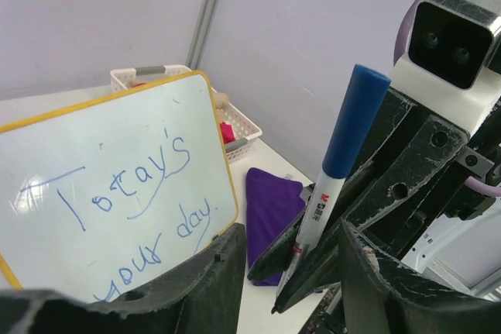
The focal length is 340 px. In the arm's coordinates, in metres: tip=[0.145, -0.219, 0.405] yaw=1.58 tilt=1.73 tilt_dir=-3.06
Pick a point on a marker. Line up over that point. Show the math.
Marker: at (368, 84)
Spot straight below the gripper: (291, 228)
Error right in the image ≈ -0.008 m (measured in the arm's xy plane; from this camera angle, the point appears right of the landing spot)
Error up in the image ≈ -0.008 m (measured in the arm's xy plane; from this camera angle, the point appears above the landing spot)
Image right, in the arm's axes = (cos(yaw), sin(yaw)) = (cos(1.58), sin(1.58)) = (-0.009, 1.000)
Image up, in the arm's axes = (-sin(yaw), cos(yaw)) = (-1.000, -0.009)
Move = error right · image right + error up · image up = -0.008 · (-0.009, 1.000) + (-0.008) · (-1.000, -0.009) = (0.008, -0.008) m
New position = tip + move = (0.145, -0.219) + (0.008, -0.008) = (0.153, -0.227) m
Length of the move = √(0.008² + (-0.008)²) = 0.011 m
Already lined up (within 0.02 m)? 0.011 < 0.02, so yes
